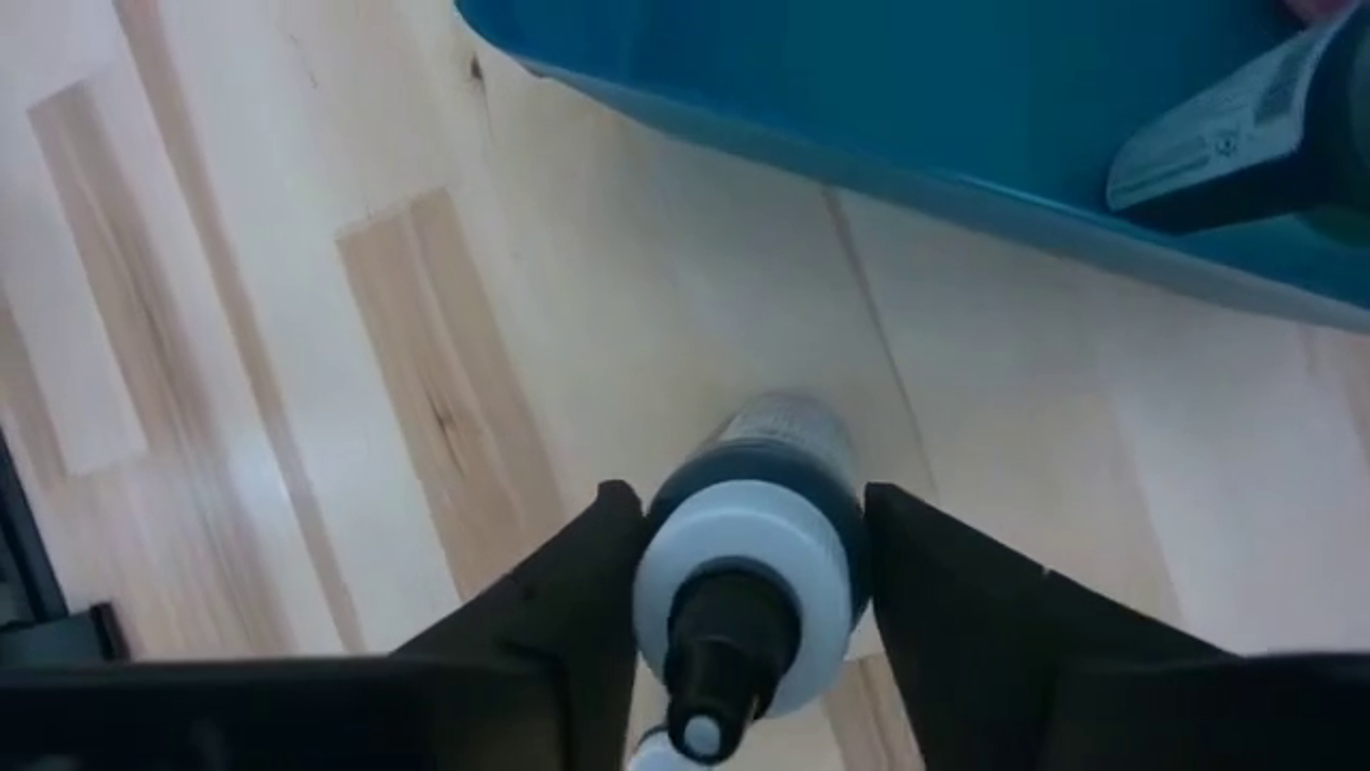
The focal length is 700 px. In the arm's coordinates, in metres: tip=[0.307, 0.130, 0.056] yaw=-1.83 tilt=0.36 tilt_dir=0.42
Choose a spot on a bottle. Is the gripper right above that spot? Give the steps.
Bottle: at (750, 585)
Going straight down, the gripper lands at: (754, 508)
Offset right in the picture ≈ 0.004 m
Offset up in the picture ≈ -0.001 m
Picture right, in the arm's axes = (cos(yaw), sin(yaw)) = (cos(-1.83), sin(-1.83)) = (-0.256, -0.967)
Picture up, in the arm's axes = (-sin(yaw), cos(yaw)) = (0.967, -0.256)
Move = offset right × picture right + offset up × picture up = 0.004 × (-0.256, -0.967) + (-0.001) × (0.967, -0.256) = (-0.002, -0.004) m
Goal = tip + move = (0.307, 0.130) + (-0.002, -0.004) = (0.305, 0.126) m
Distance to move = √((-0.002)² + (-0.004)²) = 0.004 m
Lined up (within 0.02 m)? 0.004 < 0.02, so yes
